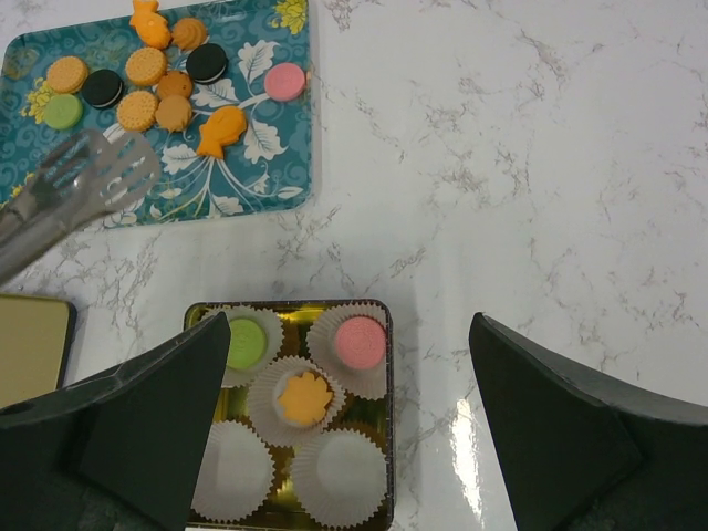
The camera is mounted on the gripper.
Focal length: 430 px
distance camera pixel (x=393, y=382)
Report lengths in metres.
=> The depth is 0.344 m.
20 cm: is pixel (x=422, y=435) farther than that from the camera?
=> Yes.
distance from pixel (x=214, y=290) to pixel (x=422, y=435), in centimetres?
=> Around 23.2 cm, point to point.
